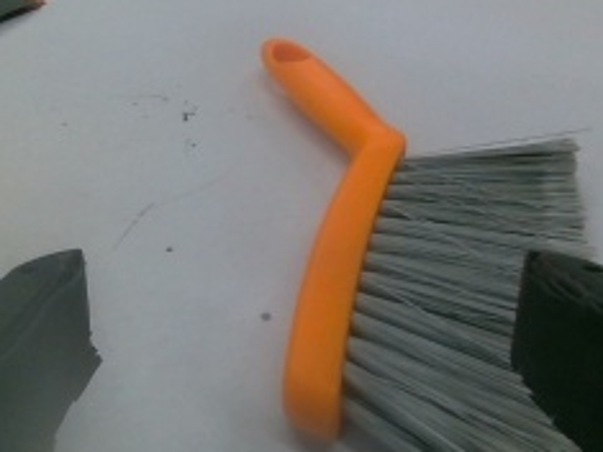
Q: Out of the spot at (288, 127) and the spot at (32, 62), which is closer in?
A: the spot at (288, 127)
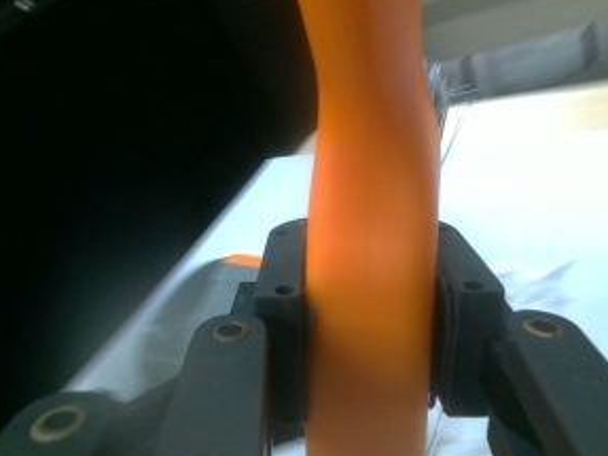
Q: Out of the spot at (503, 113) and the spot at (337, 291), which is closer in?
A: the spot at (337, 291)
